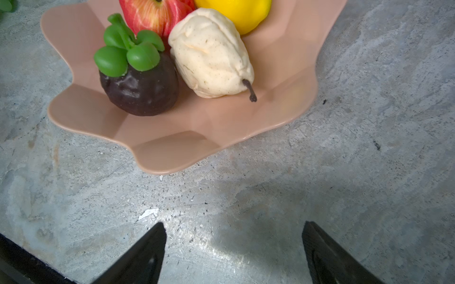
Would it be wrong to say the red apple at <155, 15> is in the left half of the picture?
No
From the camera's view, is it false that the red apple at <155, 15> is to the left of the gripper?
No
